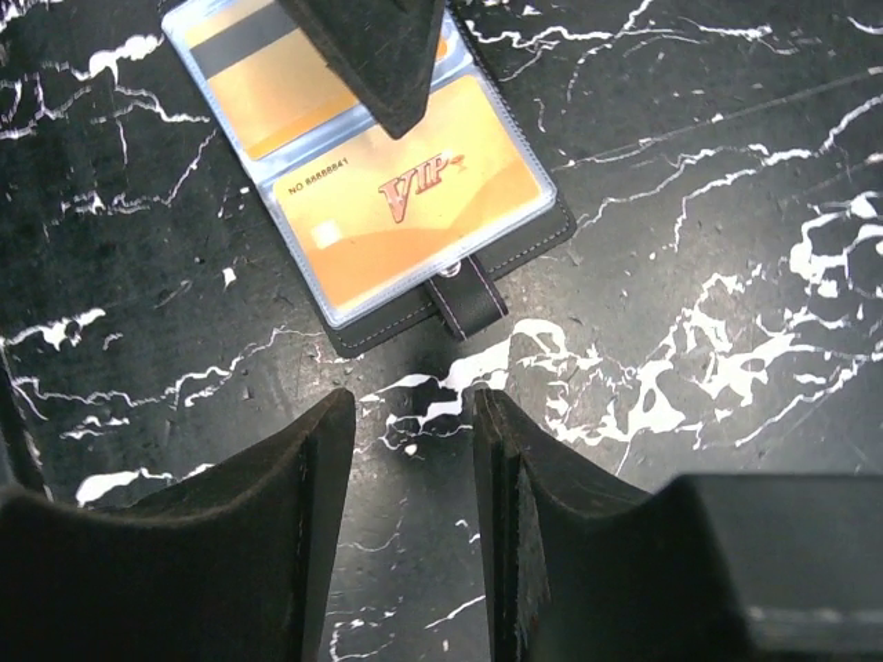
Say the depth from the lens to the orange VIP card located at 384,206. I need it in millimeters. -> 199 millimeters
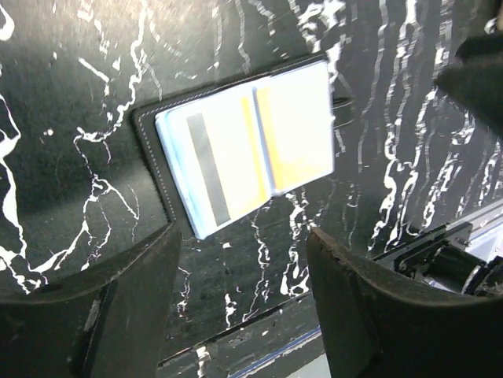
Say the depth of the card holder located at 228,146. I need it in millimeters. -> 212 millimeters
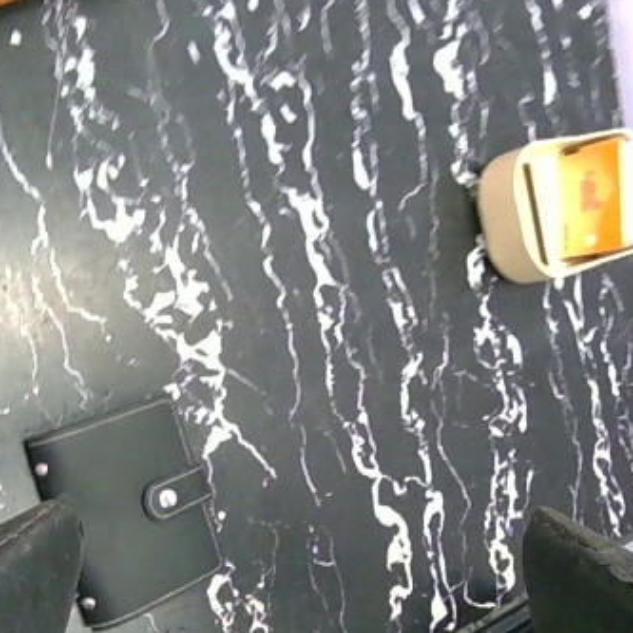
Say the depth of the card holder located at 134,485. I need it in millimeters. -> 386 millimeters
